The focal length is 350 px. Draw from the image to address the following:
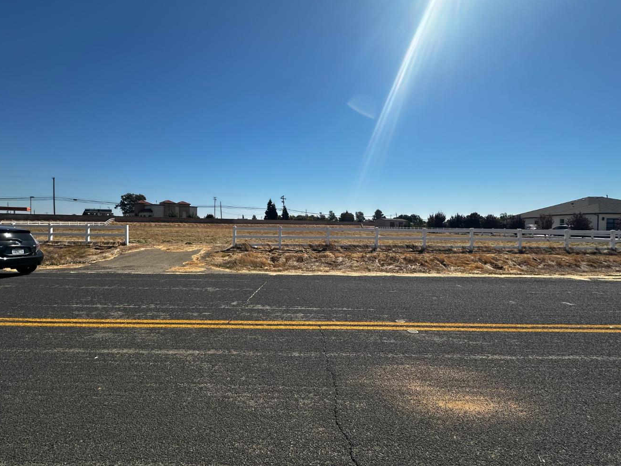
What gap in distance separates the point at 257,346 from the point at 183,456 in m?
2.04

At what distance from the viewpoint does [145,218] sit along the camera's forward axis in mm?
62956

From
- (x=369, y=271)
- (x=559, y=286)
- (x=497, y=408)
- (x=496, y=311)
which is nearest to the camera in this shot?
(x=497, y=408)

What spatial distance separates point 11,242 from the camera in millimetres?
9154

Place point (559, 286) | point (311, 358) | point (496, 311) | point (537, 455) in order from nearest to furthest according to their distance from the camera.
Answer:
point (537, 455) < point (311, 358) < point (496, 311) < point (559, 286)

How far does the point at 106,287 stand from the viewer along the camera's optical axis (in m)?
7.95

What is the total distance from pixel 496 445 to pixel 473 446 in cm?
17

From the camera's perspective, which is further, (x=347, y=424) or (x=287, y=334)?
(x=287, y=334)

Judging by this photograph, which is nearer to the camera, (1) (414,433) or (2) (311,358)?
(1) (414,433)

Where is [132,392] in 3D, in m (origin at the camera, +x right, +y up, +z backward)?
(-1.61, -1.44, -3.16)

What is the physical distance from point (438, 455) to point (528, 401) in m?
1.29

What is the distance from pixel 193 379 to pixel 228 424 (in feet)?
2.93

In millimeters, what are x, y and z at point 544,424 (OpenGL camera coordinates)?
(1832, -1503, -2879)

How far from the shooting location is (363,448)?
2506 mm

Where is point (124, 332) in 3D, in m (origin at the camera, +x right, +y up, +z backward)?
(-2.56, -1.37, -4.78)

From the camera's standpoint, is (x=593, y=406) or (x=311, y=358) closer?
(x=593, y=406)

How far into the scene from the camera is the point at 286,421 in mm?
2794

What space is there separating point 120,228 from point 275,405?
19.0 metres

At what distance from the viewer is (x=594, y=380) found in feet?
12.0

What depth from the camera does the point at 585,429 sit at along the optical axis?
2.80m

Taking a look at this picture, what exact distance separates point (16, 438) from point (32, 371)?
1263mm

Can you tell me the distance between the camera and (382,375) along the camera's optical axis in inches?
145

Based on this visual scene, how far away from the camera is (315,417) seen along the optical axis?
286cm
